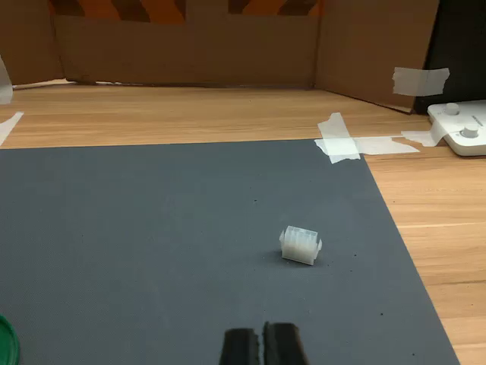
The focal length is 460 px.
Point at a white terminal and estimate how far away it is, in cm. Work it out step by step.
Pixel: (301, 245)
Endpoints: (279, 240), (320, 250)
Span in the image = sqrt((320 - 279)^2 + (250 - 240)^2) = 42 px
Actual span: about 3.0 cm
Depth = focal length * actual span / span in the image = 460 * 3.0 / 42 = 32.9 cm
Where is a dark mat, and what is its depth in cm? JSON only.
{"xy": [152, 244], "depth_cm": 36.3}
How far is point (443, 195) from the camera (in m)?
0.410
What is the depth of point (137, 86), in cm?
58.7
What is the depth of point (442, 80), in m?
0.498
